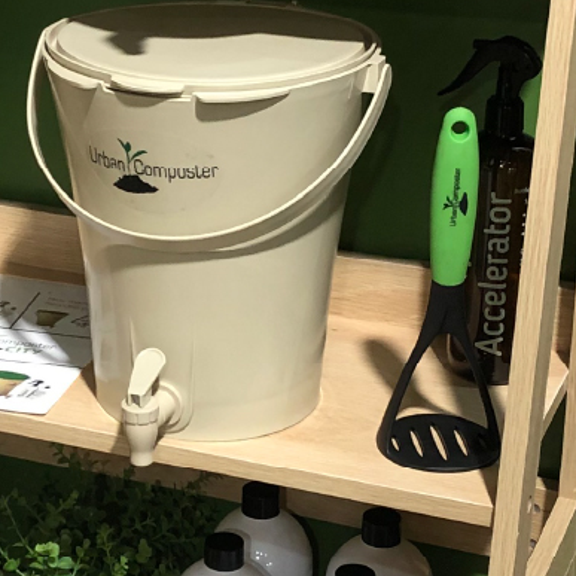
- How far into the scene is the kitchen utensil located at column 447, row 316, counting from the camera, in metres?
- 1.79 m
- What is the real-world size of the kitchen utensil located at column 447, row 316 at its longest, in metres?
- 0.24 m
